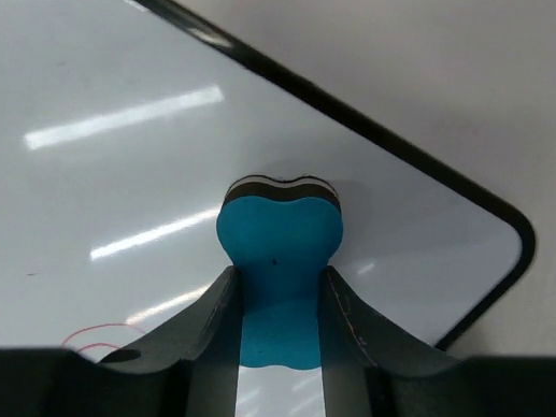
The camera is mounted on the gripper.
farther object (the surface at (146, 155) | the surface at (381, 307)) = the surface at (381, 307)
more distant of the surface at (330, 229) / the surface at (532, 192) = the surface at (532, 192)
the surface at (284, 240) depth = 13.3 centimetres
